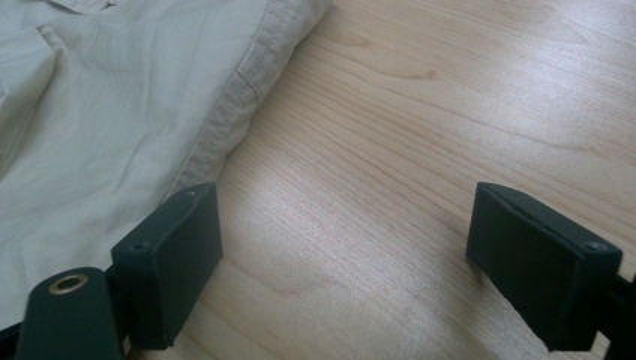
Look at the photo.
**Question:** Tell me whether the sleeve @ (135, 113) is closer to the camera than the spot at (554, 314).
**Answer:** no

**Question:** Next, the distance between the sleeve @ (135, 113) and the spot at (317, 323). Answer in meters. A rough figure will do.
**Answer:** 0.08m

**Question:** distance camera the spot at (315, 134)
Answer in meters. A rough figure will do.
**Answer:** 0.12m

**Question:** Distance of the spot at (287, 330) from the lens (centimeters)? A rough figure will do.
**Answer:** 9cm

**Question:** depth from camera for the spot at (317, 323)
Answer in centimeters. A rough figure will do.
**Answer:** 9cm

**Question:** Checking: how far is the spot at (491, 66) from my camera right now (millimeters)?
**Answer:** 142mm

